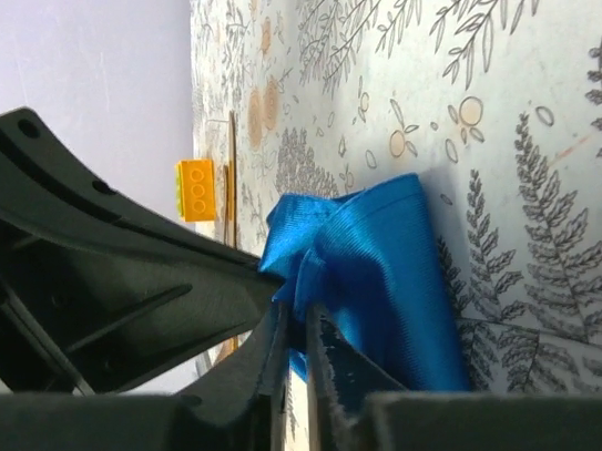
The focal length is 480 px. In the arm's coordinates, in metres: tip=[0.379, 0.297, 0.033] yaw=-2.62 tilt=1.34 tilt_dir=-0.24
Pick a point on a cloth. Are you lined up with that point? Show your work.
Cloth: at (349, 250)
Going straight down, the gripper lands at: (380, 303)
Offset right in the picture ≈ 0.018 m (as if seen from straight overhead; perspective puts the point's pixel left of the landing spot)
Offset up in the picture ≈ 0.021 m
Picture right, in the arm's axes = (cos(yaw), sin(yaw)) = (cos(-2.62), sin(-2.62)) = (-0.867, -0.498)
Picture up, in the arm's axes = (-sin(yaw), cos(yaw)) = (0.498, -0.867)
Move = offset right × picture right + offset up × picture up = 0.018 × (-0.867, -0.498) + 0.021 × (0.498, -0.867) = (-0.005, -0.027) m
Goal = tip + move = (0.379, 0.297) + (-0.005, -0.027) = (0.374, 0.270) m
Distance to move = √((-0.005)² + (-0.027)²) = 0.027 m
Lined up (within 0.02 m)? 0.027 ≥ 0.02, so no
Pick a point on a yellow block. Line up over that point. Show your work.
Yellow block: at (193, 171)
Going straight down, the gripper lands at: (380, 303)
Offset right in the picture ≈ -0.372 m
Offset up in the picture ≈ 0.055 m
Picture right, in the arm's axes = (cos(yaw), sin(yaw)) = (cos(-2.62), sin(-2.62)) = (-0.867, -0.498)
Picture up, in the arm's axes = (-sin(yaw), cos(yaw)) = (0.498, -0.867)
Move = offset right × picture right + offset up × picture up = -0.372 × (-0.867, -0.498) + 0.055 × (0.498, -0.867) = (0.350, 0.138) m
Goal = tip + move = (0.379, 0.297) + (0.350, 0.138) = (0.729, 0.435) m
Distance to move = √(0.350² + 0.138²) = 0.376 m
Already lined up (within 0.02 m)? 0.376 ≥ 0.02, so no
